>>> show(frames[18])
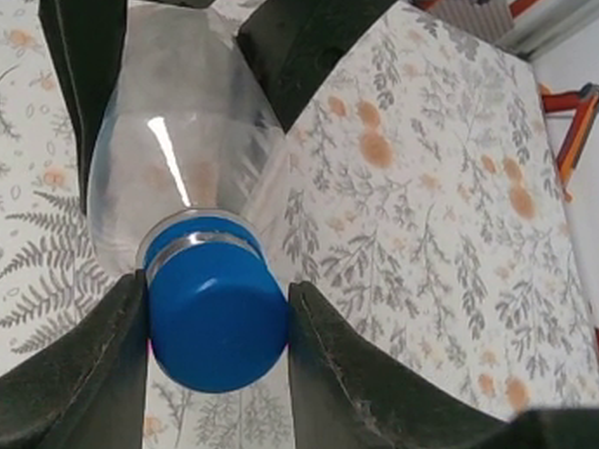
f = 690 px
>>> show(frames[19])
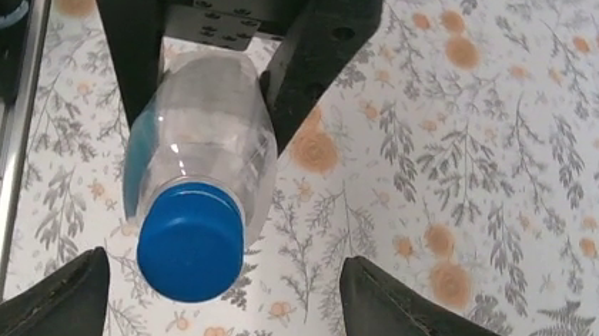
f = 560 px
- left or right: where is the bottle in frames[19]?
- left
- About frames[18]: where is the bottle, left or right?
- left
